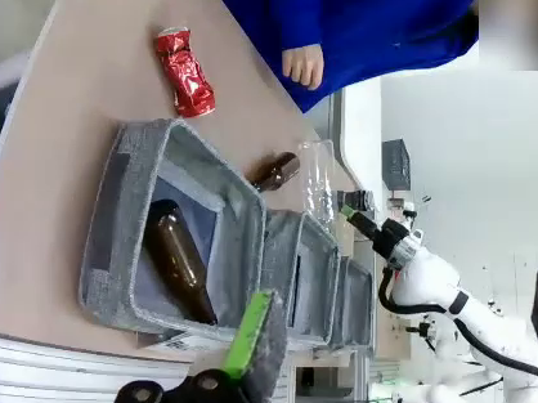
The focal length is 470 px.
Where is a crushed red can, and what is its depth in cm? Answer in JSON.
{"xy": [173, 44], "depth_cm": 58.2}
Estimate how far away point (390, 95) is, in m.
2.82
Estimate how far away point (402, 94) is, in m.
2.79
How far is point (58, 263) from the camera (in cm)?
41.1
